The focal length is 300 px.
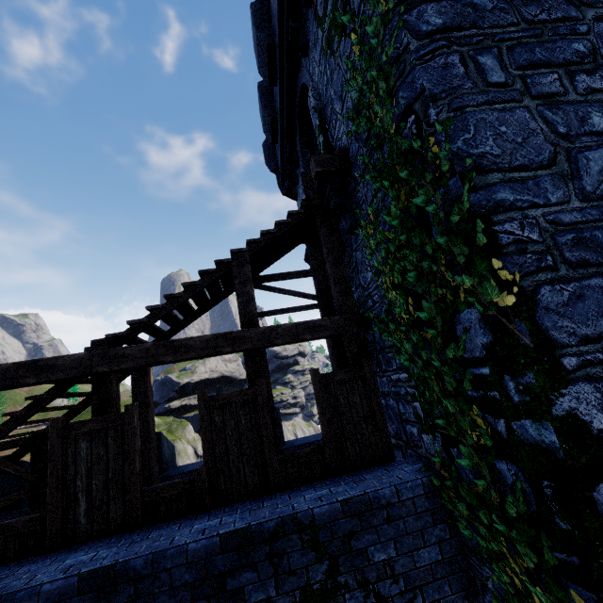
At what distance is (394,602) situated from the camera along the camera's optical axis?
11.9 ft

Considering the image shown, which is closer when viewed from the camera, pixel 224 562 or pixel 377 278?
pixel 224 562

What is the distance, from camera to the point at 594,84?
326cm

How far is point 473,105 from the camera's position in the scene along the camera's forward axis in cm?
308

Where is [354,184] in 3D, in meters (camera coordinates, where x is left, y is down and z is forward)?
(-1.00, -2.19, 5.64)

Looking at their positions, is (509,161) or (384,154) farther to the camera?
(384,154)

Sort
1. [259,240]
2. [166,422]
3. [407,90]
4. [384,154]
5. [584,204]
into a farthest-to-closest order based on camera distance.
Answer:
[166,422] > [259,240] > [384,154] > [407,90] > [584,204]

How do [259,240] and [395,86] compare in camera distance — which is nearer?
[395,86]

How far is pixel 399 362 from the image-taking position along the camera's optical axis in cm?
494

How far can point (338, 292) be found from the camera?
6.27 meters

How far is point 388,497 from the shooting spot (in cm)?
393

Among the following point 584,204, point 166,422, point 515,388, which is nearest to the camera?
point 515,388

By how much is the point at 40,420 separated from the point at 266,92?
41.0 feet

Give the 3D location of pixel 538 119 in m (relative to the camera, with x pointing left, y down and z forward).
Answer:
(-2.43, -1.87, 3.09)

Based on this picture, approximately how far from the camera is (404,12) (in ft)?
11.5

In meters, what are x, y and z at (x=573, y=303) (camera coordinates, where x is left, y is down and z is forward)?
(-2.31, 0.02, 2.56)

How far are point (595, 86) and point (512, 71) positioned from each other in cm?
92

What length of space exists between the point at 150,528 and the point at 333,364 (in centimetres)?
459

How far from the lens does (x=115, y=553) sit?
362 cm

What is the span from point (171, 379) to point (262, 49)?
247ft

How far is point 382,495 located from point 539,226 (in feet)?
11.8

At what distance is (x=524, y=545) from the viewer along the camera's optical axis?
2.61 meters

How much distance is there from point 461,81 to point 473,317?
2469mm
